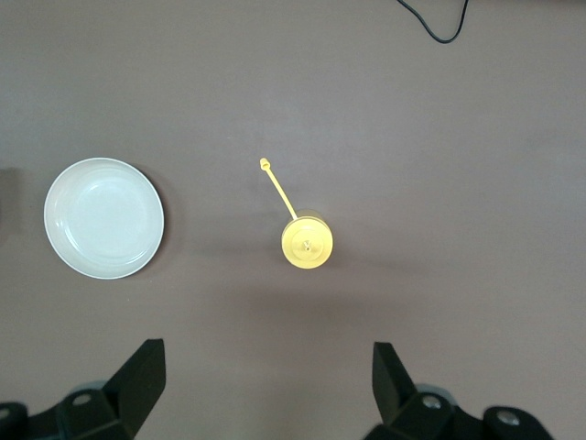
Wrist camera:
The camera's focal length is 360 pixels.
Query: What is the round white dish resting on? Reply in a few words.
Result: A plain greyish surface
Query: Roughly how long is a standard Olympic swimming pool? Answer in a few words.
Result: About 50 metres
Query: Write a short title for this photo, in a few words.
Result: Tabletop Seen From a Robot Gripper
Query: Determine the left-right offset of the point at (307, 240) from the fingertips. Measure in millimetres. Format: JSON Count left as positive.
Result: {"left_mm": -27}
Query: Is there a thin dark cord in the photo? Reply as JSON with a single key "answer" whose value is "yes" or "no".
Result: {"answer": "yes"}
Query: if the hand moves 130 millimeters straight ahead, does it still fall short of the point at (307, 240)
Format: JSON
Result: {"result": true}
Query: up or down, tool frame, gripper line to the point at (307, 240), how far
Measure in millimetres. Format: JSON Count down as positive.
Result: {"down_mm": -8}
